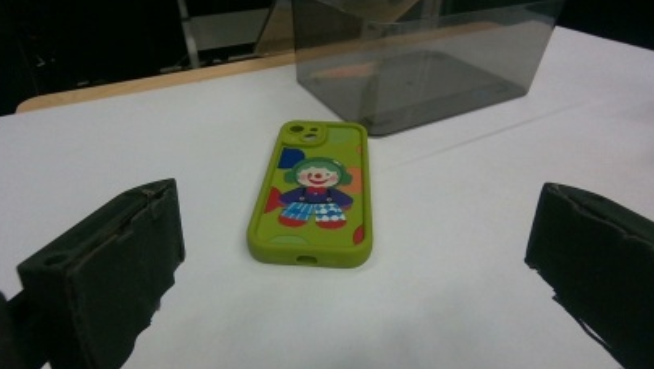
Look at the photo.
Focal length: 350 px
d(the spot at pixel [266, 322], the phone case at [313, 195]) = 9.0 centimetres
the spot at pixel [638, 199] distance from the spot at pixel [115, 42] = 175.2 centimetres
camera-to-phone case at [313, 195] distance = 24.0 centimetres
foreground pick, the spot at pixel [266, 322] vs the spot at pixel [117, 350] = The spot at pixel [117, 350]
